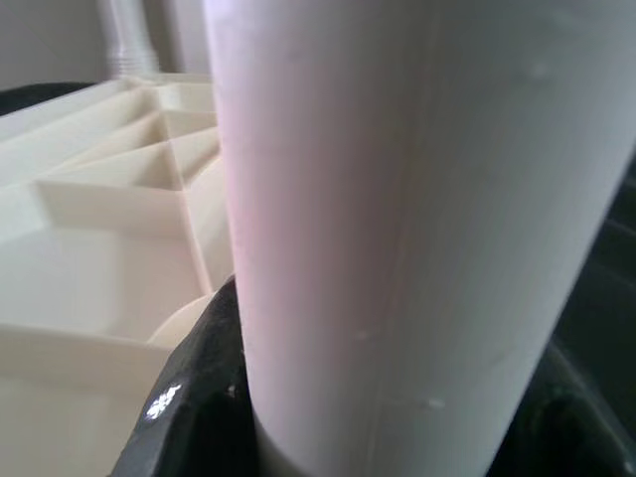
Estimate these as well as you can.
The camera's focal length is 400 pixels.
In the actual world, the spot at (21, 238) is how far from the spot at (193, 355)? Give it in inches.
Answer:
9
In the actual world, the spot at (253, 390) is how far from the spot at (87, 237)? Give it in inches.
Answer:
8
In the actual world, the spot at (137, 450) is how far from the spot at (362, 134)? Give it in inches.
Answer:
2
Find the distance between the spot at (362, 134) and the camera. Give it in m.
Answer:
0.04
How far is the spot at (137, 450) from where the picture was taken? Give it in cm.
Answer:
5
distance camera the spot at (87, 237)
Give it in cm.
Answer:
23
